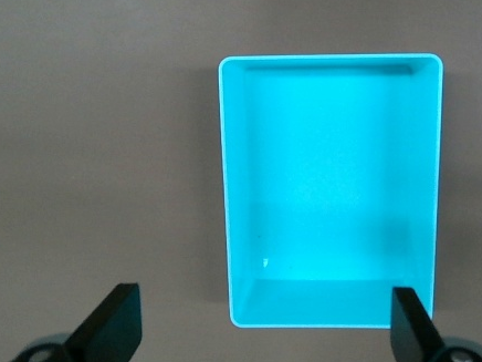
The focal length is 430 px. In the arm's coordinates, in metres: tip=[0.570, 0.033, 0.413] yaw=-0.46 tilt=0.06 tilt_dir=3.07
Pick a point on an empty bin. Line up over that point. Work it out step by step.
Empty bin: at (331, 189)
Going straight down, the gripper lands at: (304, 142)
Offset right in the picture ≈ 0.036 m
Offset up in the picture ≈ -0.065 m
Picture right, in the arm's axes = (cos(yaw), sin(yaw)) = (cos(-0.46), sin(-0.46)) = (0.896, -0.444)
Picture up, in the arm's axes = (-sin(yaw), cos(yaw)) = (0.444, 0.896)
Move = offset right · picture right + offset up · picture up = 0.036 · (0.896, -0.444) + (-0.065) · (0.444, 0.896) = (0.003, -0.074) m
Goal = tip + move = (0.570, 0.033) + (0.003, -0.074) = (0.573, -0.041) m
Length of the move = √(0.003² + (-0.074)²) = 0.074 m
Lined up before the move (within 0.02 m)? 0.074 ≥ 0.02, so no
